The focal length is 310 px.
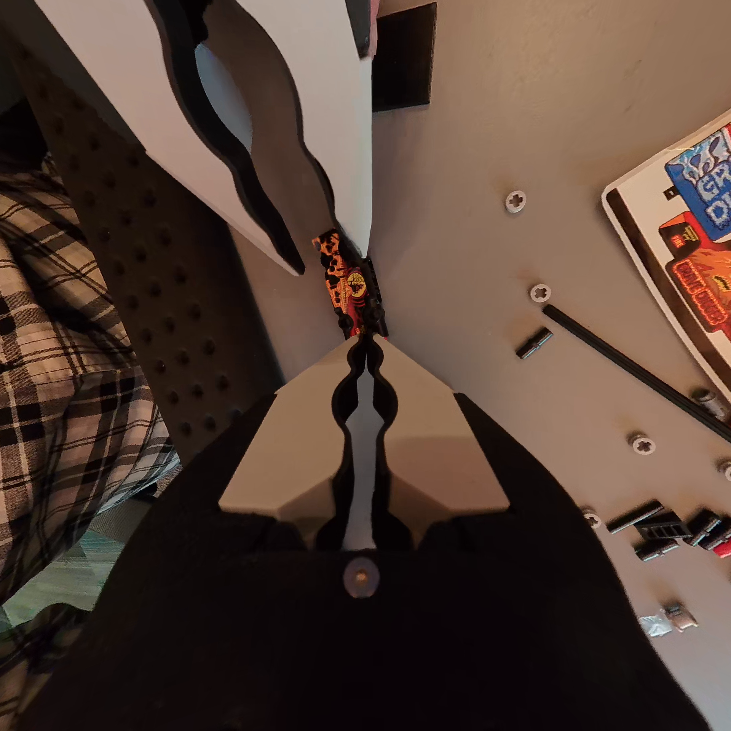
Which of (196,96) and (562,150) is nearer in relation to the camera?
(196,96)

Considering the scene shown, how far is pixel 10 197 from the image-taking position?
0.258 meters

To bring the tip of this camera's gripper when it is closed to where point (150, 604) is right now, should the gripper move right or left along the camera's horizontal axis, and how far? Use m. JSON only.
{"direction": "left", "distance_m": 0.035}

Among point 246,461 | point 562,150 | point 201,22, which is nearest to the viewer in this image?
point 246,461

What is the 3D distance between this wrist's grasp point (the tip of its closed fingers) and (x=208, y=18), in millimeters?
179

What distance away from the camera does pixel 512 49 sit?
0.116m

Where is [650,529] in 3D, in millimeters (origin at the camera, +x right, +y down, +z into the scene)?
(124, 71, 133)

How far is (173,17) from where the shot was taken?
0.252 ft

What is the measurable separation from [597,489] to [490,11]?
0.199m

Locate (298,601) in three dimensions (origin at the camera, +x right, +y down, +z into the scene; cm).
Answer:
(-1.0, 3.6, 4.7)

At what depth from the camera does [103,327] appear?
253mm

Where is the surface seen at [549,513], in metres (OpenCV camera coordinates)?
(0.038, 0.030, 0.063)

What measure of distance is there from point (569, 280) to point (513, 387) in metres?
0.050

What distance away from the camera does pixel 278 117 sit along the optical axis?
15.4 cm

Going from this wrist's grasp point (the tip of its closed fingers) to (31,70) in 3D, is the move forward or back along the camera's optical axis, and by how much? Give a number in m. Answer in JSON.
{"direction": "forward", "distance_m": 0.024}

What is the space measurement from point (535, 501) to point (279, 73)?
8.08 inches

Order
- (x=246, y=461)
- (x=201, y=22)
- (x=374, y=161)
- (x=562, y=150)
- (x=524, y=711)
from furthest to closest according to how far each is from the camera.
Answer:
1. (x=374, y=161)
2. (x=562, y=150)
3. (x=201, y=22)
4. (x=246, y=461)
5. (x=524, y=711)

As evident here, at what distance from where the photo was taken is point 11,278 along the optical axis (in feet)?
0.673

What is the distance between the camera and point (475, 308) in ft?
0.462

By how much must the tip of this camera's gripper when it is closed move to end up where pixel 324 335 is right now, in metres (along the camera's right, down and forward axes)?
(-0.023, -0.002, 0.019)

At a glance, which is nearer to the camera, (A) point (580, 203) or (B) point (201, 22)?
(B) point (201, 22)

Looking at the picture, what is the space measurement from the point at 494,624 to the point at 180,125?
13.6cm

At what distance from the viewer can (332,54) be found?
0.254 ft

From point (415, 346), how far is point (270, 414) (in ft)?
0.292

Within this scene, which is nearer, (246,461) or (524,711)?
(524,711)

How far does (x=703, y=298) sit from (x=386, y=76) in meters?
0.153

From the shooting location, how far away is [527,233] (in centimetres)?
12.7
